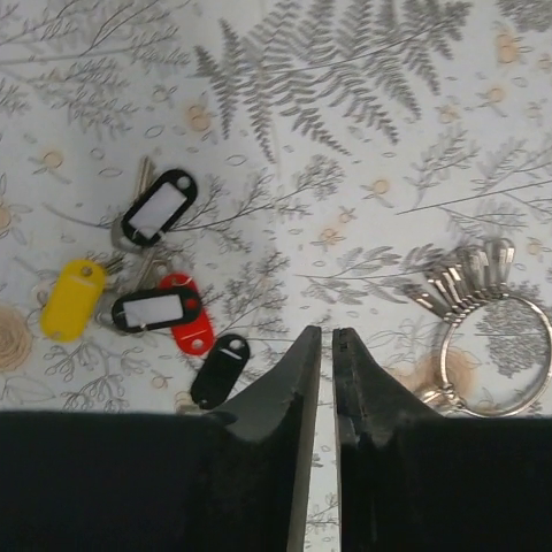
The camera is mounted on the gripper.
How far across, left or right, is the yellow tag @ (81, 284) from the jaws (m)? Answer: left 0.132 m
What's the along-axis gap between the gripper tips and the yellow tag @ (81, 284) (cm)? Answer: about 7.0 cm
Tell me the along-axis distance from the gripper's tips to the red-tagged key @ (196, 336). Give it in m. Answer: about 0.058 m
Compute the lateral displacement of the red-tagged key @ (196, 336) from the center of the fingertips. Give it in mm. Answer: left 75 mm
